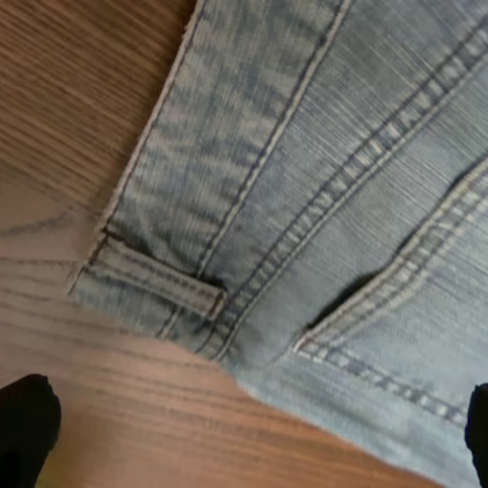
> How should I move, left or right, to get my gripper in line with the denim?
1. left
2. right
2.
> How far ahead of the fingertips is the denim, measured along the gripper's pointing direction?
1. 2.4 in
2. 3.8 in
2.
